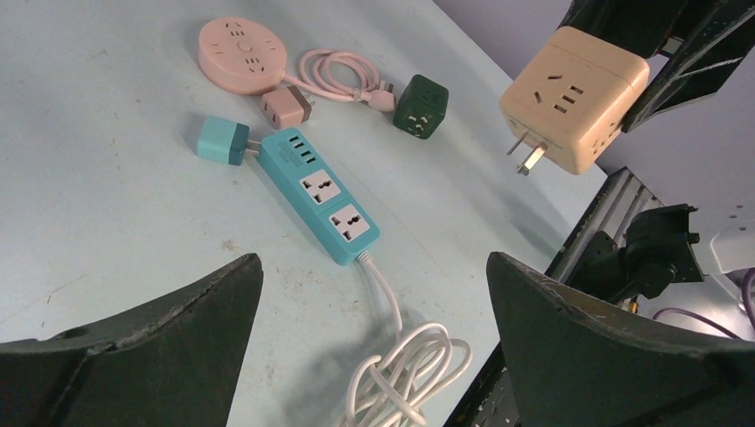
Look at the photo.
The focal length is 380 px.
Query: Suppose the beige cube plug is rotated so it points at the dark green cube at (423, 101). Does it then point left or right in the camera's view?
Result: left
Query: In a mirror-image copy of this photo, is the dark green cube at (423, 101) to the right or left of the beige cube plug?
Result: right
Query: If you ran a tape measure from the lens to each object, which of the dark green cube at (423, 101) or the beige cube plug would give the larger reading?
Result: the dark green cube
